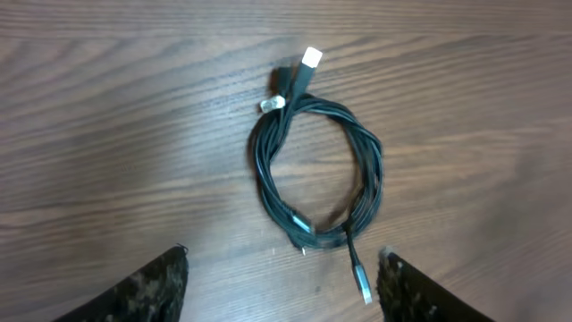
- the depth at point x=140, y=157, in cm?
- 24.2cm
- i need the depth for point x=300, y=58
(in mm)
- 282mm
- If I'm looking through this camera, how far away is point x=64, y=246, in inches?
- 9.0in
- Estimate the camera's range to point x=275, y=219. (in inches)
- 10.6in
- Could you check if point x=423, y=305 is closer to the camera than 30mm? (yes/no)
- no
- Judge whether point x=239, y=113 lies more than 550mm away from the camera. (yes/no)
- no
